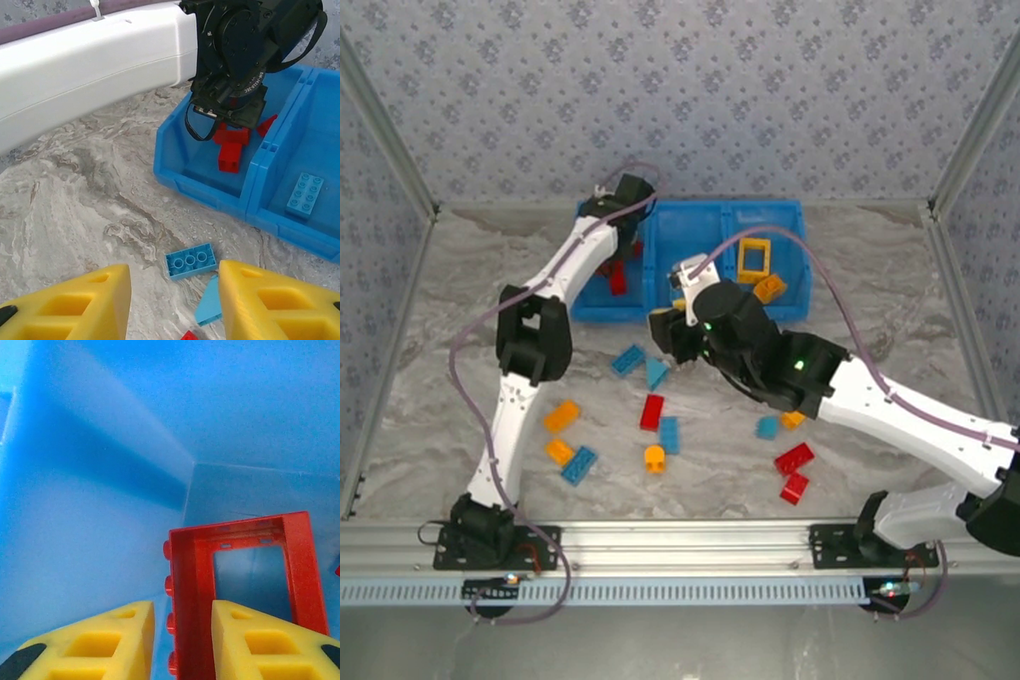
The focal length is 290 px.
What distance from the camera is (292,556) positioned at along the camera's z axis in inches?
3.94

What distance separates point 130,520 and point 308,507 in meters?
0.083

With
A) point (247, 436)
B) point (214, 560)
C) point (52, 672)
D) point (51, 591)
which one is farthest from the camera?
point (214, 560)

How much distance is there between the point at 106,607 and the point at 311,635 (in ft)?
0.227

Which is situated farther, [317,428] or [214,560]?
[214,560]

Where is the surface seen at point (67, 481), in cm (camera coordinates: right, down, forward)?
(-2.8, -0.8, 7.9)

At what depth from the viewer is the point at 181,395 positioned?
0.094m

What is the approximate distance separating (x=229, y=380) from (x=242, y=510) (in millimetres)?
77

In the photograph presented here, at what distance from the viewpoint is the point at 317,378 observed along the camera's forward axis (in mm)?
73

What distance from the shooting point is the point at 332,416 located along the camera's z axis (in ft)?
0.288

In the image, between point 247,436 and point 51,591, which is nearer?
point 51,591

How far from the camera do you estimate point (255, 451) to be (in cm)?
12.7

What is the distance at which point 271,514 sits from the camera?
0.141m

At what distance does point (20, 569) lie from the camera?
0.227 feet

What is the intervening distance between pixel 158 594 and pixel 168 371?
0.334 ft

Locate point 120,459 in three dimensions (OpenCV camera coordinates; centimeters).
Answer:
(-1.7, -1.7, 9.9)

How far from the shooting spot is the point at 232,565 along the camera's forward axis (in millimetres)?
142

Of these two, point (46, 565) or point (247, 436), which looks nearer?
point (46, 565)

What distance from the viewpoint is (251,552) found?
0.139m

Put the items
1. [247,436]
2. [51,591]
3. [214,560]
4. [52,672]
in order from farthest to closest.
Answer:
[214,560]
[247,436]
[51,591]
[52,672]

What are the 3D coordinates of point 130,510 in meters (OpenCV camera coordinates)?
(-0.015, 0.000, 0.110)

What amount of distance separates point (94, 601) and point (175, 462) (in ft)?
0.238

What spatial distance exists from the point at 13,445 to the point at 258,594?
0.389ft
